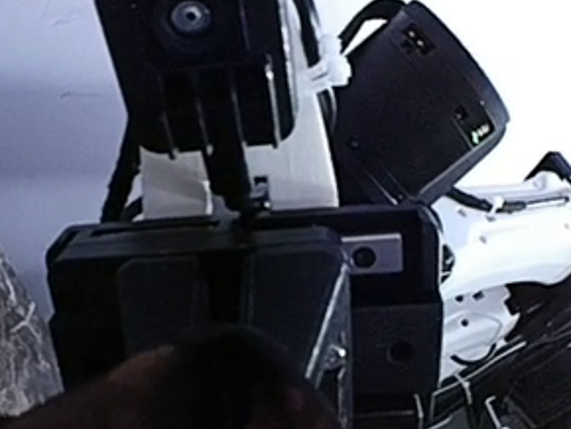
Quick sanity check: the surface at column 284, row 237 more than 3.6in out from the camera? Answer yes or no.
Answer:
Yes
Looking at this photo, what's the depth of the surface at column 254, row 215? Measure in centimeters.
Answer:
17.2cm
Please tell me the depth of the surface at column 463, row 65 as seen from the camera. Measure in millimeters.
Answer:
216mm
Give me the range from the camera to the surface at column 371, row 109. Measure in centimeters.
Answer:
22.4cm
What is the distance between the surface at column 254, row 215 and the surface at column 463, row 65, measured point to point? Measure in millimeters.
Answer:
94mm
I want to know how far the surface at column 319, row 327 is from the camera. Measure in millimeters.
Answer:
133mm
